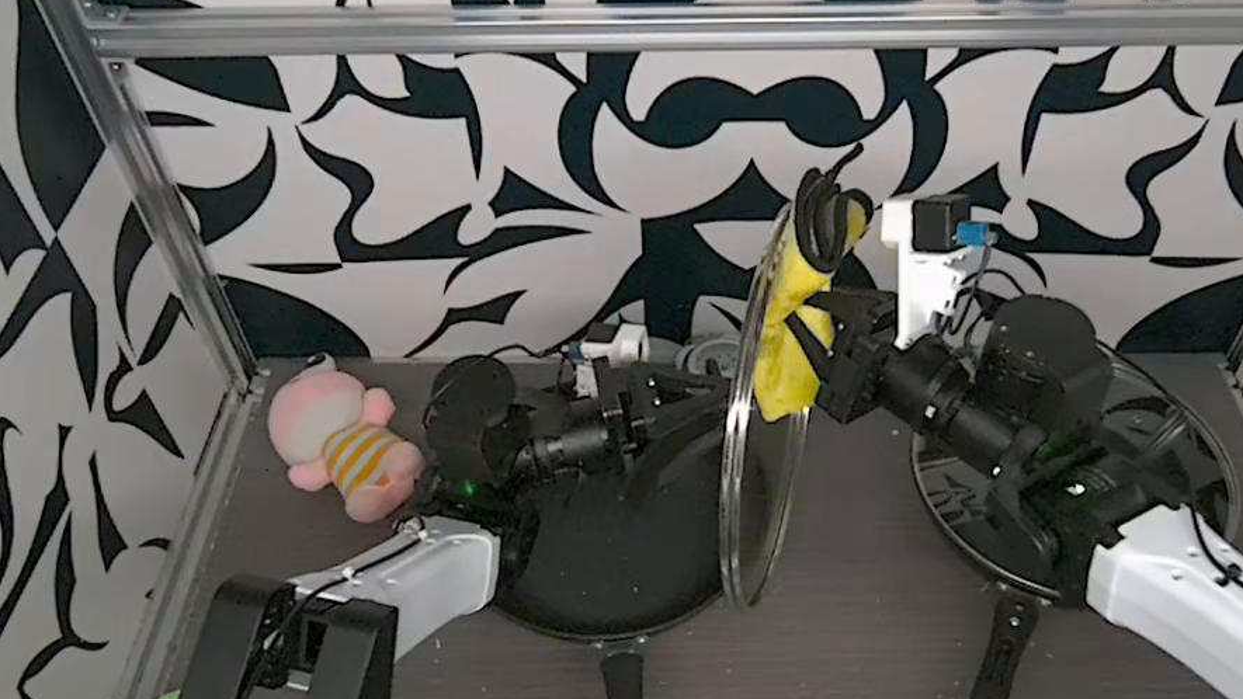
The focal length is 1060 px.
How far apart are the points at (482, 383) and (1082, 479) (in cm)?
38.3
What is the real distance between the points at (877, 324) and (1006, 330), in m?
0.101
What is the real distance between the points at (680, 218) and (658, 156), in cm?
8.1
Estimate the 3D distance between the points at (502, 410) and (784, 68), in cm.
50.0
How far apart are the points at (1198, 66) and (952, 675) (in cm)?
61.9
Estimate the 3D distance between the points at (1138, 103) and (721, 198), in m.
0.418
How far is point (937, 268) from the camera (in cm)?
64.6
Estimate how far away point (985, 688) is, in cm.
86.7
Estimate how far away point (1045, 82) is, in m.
1.018
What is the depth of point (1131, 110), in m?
1.039
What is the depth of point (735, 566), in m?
0.703
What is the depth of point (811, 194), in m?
0.705
